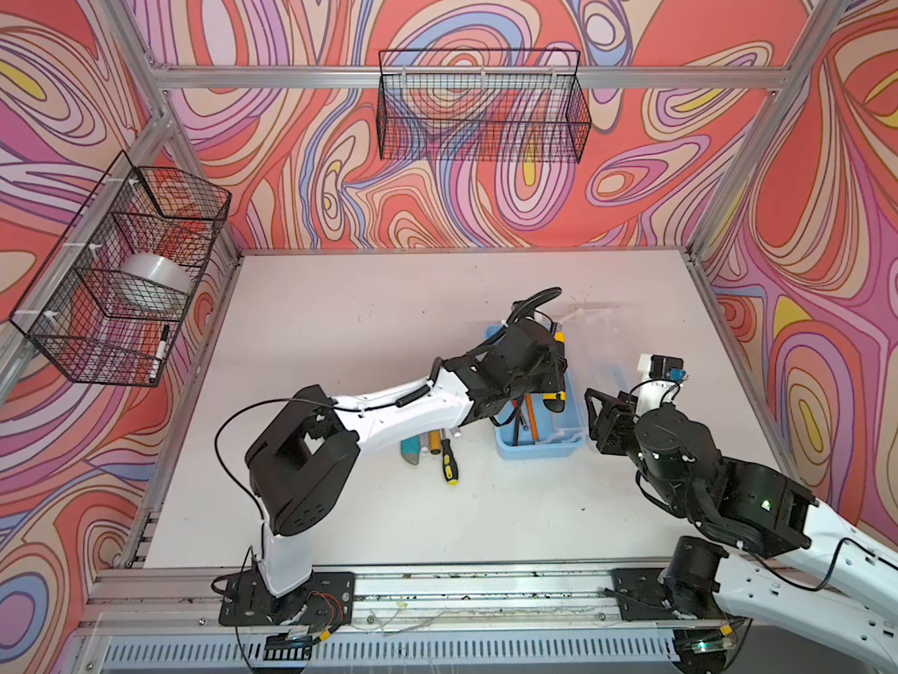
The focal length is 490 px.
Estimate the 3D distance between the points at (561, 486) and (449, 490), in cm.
19.9
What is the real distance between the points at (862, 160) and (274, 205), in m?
1.151
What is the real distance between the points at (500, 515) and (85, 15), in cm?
106.3
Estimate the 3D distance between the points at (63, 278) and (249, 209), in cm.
54.0
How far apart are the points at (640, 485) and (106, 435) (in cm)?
83.4
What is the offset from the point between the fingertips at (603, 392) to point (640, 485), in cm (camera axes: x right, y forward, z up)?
1.0, -11.0, -9.6
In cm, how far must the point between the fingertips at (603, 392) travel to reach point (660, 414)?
18.9
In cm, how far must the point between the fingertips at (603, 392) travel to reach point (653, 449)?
21.9
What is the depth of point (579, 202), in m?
1.175
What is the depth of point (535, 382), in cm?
73.1
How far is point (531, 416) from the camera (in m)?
0.943
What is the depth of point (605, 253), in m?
1.277
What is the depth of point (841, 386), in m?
0.818
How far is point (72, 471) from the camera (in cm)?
72.8
